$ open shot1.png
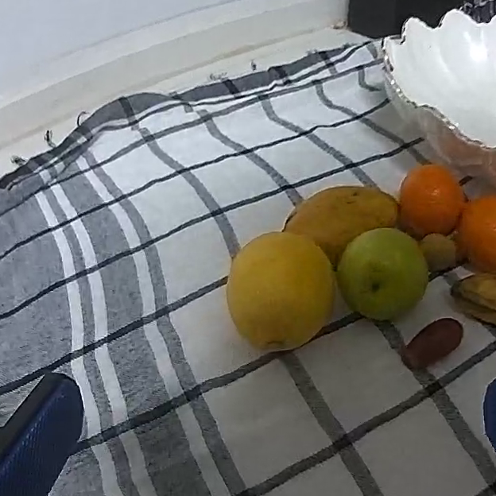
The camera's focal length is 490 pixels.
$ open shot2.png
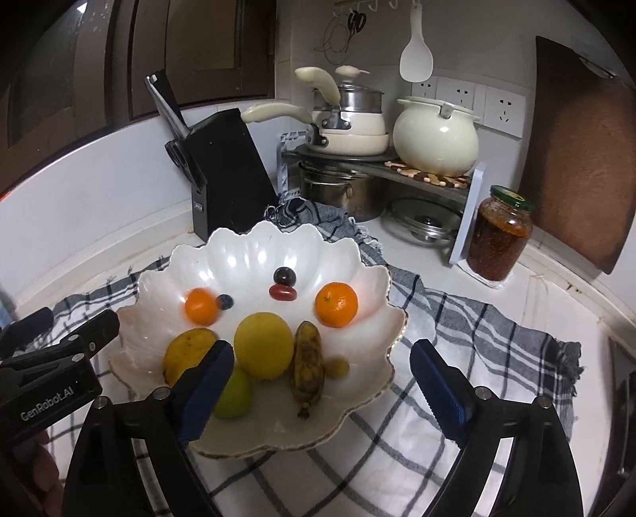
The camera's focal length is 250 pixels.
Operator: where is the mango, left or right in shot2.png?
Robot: Left.
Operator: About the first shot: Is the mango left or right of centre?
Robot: Right.
